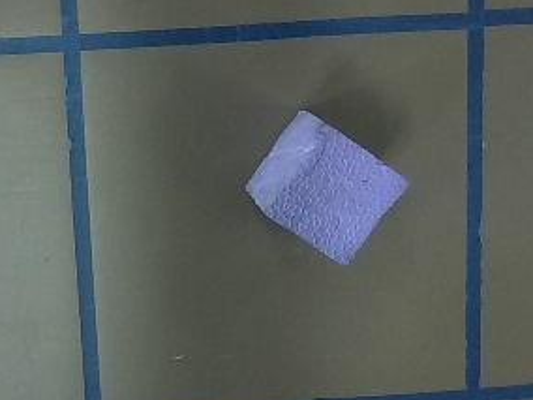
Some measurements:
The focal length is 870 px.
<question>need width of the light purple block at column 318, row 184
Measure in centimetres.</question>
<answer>7.3 centimetres</answer>
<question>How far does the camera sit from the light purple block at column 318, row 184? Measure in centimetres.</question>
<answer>46.2 centimetres</answer>
